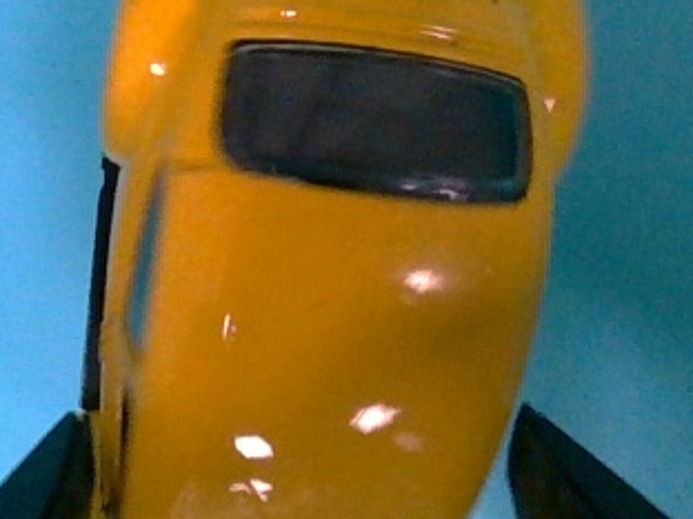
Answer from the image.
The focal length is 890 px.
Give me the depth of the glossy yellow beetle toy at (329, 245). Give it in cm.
Roughly 8cm
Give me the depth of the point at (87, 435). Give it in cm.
Roughly 8cm
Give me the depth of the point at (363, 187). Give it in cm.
Roughly 8cm
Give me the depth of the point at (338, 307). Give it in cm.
Roughly 8cm
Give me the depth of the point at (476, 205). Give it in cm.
Roughly 8cm
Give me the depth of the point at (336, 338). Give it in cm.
Roughly 8cm
